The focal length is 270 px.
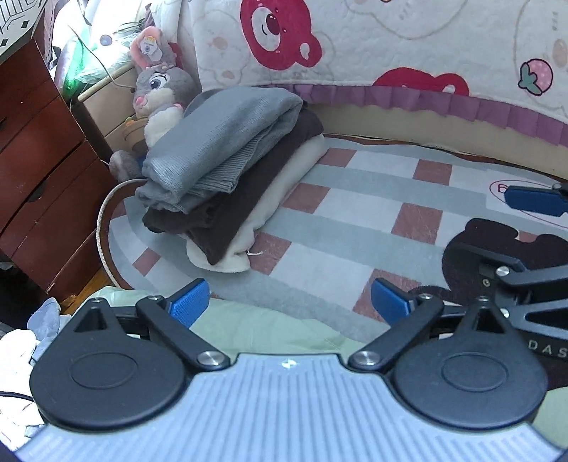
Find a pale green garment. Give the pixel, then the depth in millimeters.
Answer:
(270,327), 308 millimeters

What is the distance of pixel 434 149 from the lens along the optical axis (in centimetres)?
46.5

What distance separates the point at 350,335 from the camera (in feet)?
0.933

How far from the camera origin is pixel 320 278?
35.7 cm

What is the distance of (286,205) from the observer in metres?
0.482

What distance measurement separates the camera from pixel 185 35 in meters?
0.596

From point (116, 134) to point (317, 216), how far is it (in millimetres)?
718

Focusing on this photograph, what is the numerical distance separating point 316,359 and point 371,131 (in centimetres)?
56.6

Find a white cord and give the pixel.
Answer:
(99,227)

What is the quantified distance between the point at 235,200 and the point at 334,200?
17.4 centimetres

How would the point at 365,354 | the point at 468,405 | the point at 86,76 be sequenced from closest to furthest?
the point at 468,405 → the point at 365,354 → the point at 86,76

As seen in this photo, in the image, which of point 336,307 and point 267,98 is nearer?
point 336,307

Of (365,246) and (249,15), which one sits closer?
(365,246)

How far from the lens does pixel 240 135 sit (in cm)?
35.6

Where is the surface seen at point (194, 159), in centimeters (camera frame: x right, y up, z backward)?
(-11.6, 8.2, -31.3)

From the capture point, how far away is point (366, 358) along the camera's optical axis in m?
0.061

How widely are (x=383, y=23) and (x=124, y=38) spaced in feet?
2.855

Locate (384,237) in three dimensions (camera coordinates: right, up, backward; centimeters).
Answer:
(14.1, -1.9, -36.6)

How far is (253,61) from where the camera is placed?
57.0 centimetres
